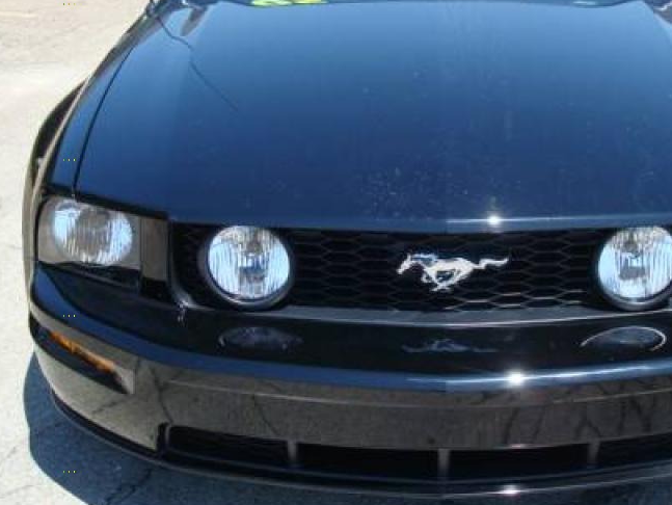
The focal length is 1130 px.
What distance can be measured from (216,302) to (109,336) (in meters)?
0.26

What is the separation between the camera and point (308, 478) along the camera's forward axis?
2.49 meters

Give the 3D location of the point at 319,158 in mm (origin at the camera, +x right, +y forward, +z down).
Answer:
(-37, 2522, -211)

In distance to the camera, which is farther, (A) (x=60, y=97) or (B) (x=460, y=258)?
(A) (x=60, y=97)

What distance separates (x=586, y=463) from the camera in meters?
2.47

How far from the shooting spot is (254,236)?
2418 millimetres

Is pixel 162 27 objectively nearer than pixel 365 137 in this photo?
No

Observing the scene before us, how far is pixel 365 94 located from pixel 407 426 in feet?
2.88

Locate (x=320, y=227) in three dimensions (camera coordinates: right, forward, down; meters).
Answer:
(-0.03, 2.37, -0.05)

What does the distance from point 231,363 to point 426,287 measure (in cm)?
44

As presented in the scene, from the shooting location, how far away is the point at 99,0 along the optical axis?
1101 cm

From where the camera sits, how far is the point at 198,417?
2.48m

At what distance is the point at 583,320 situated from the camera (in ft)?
7.76

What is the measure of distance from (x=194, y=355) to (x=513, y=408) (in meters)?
0.68

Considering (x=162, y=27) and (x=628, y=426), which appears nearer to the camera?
(x=628, y=426)

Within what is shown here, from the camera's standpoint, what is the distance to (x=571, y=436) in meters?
2.38

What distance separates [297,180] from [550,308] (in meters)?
0.61

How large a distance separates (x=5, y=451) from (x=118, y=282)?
0.88m

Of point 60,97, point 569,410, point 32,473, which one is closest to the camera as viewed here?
point 569,410

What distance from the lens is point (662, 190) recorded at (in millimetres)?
2395

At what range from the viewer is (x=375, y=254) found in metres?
2.39

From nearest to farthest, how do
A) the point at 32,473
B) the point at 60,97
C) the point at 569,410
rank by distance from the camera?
the point at 569,410
the point at 32,473
the point at 60,97

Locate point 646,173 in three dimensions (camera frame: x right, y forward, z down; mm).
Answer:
(682, 2440, -174)
